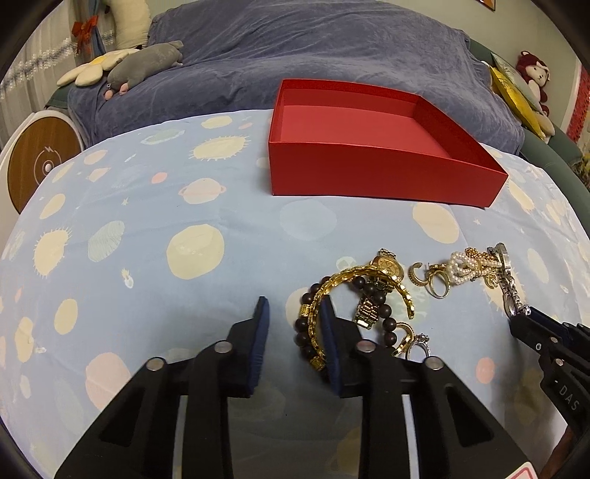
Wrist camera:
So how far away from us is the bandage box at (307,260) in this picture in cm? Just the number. not in view
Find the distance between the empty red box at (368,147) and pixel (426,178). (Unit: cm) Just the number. 6.3
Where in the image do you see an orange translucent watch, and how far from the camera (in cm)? no orange translucent watch visible
